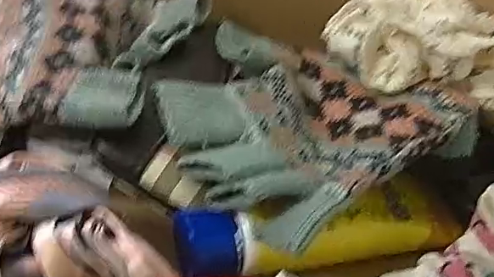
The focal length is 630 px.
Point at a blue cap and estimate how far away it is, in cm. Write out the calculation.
Position in the image: (205, 235)
Edges: (175, 246), (239, 240)
Size in the image = √((239 − 175)² + (246 − 240)²) = 64 px
True size ≈ 2.3 cm
Depth = focal length × true size / size in the image = 630 × 2.3 / 64 = 22.6 cm
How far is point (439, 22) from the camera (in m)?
0.265
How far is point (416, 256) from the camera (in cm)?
25.5
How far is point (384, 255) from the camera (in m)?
0.250
